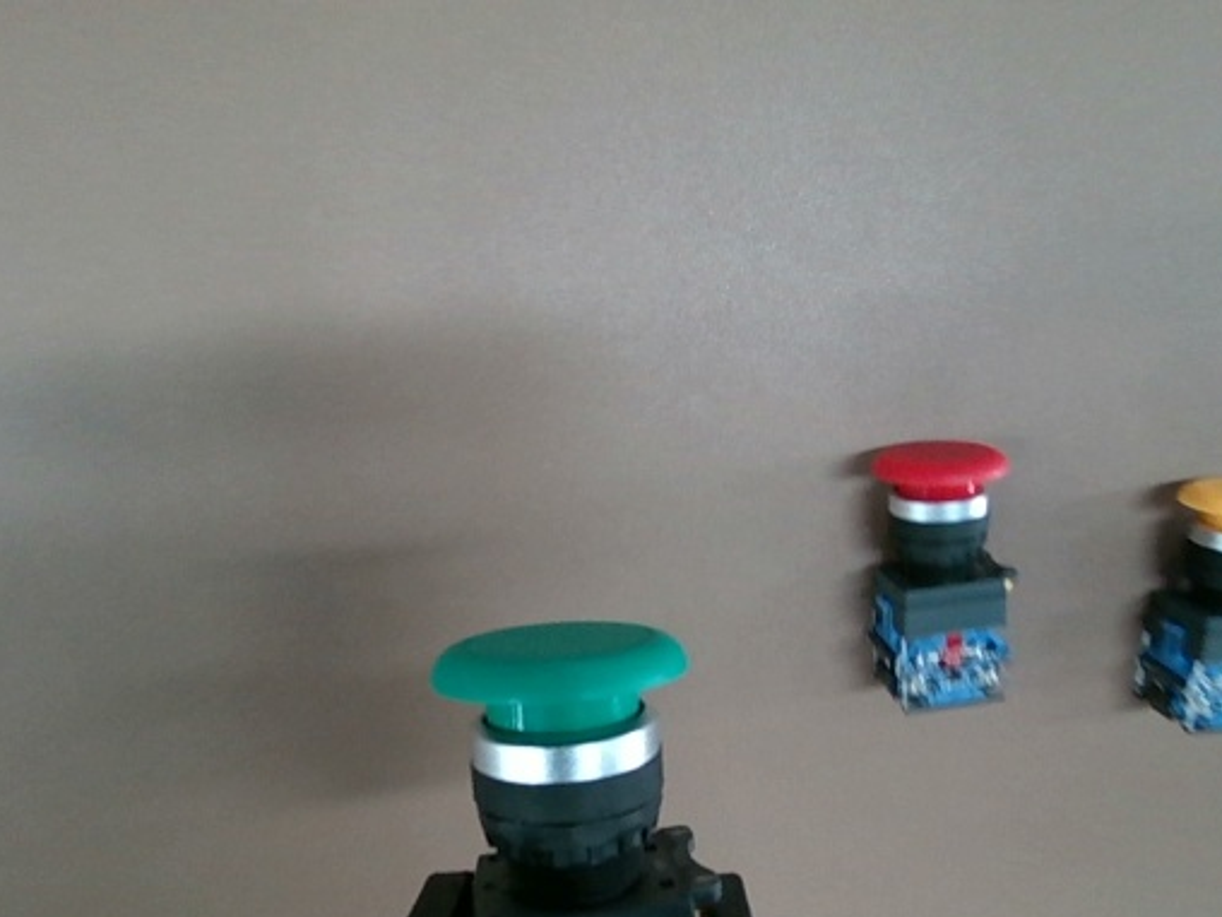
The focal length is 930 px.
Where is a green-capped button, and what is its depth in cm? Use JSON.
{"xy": [561, 679], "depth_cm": 13.1}
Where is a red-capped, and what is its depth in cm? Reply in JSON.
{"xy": [924, 470], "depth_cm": 26.2}
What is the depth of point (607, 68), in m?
0.252
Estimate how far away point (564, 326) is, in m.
0.268
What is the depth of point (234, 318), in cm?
25.8
